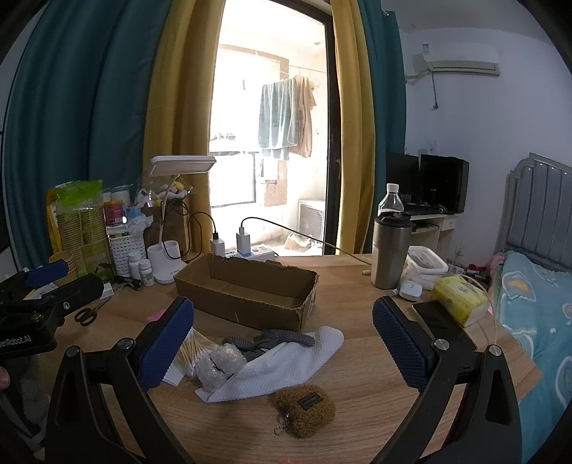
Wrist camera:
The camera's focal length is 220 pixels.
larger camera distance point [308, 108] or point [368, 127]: Point [308, 108].
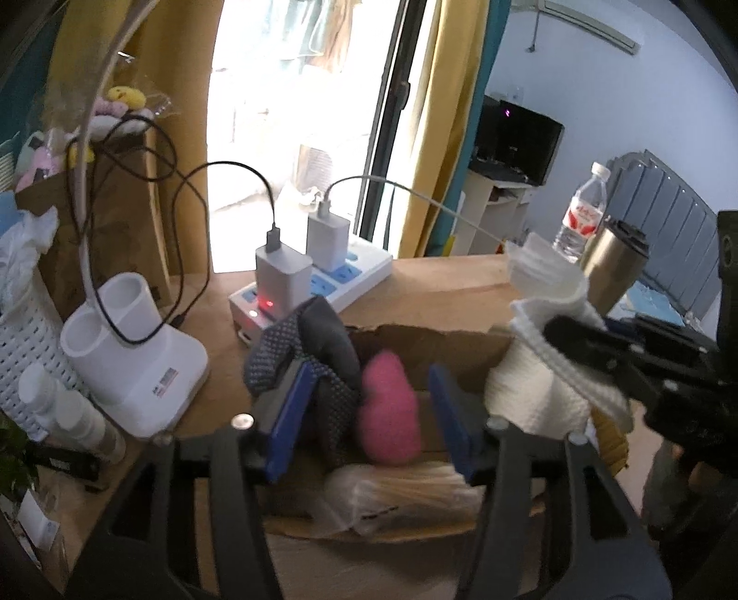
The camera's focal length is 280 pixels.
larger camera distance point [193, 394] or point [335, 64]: Point [335, 64].
